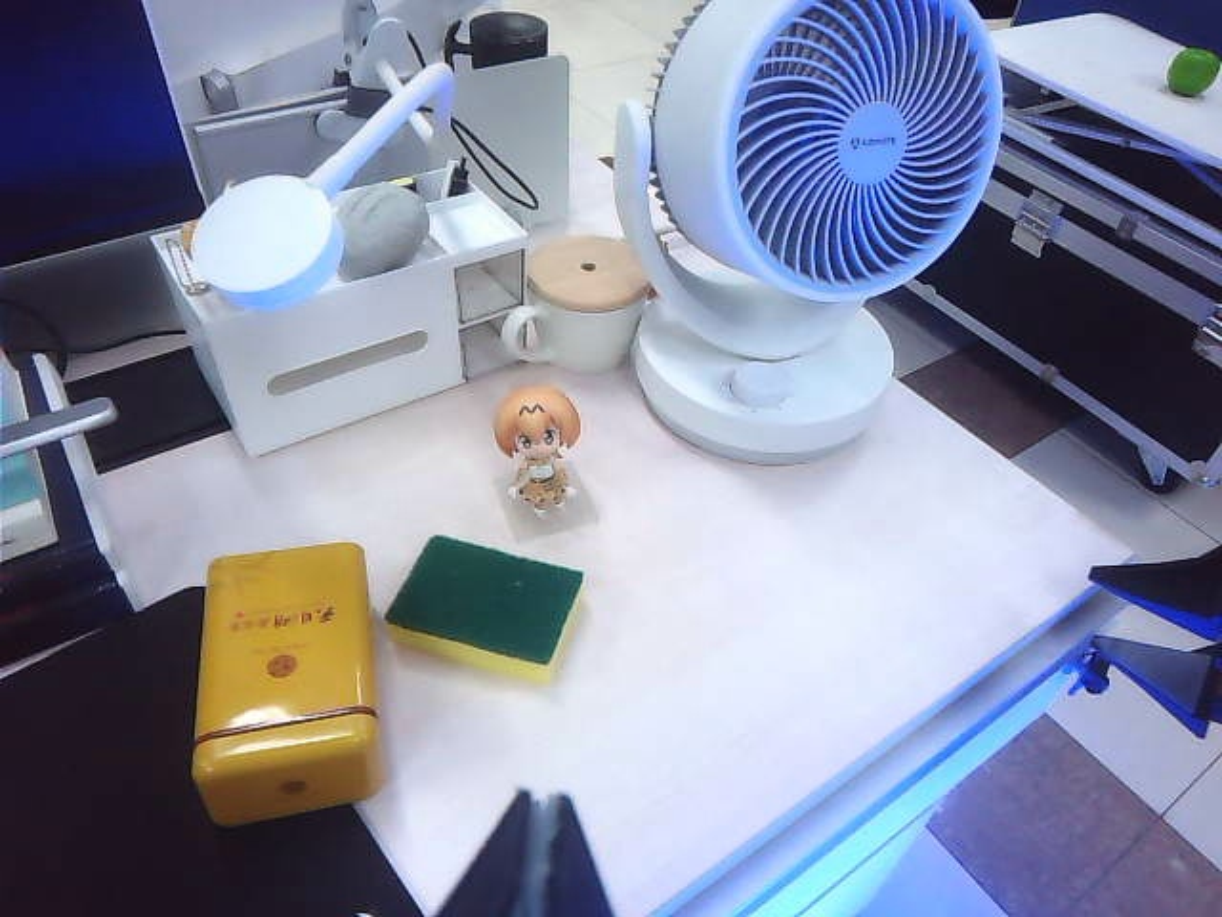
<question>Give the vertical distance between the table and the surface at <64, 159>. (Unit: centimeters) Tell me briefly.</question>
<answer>It's 22.7 centimetres up.</answer>
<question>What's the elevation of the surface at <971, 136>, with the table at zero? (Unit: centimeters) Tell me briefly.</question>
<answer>Its height is 24.2 centimetres.</answer>
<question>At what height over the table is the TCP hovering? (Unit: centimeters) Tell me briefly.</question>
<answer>The drop is 37.0 centimetres.</answer>
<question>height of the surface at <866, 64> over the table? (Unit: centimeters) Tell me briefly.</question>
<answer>Its height is 28.4 centimetres.</answer>
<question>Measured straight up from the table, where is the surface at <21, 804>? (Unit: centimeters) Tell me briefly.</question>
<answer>It's 0.0 centimetres up.</answer>
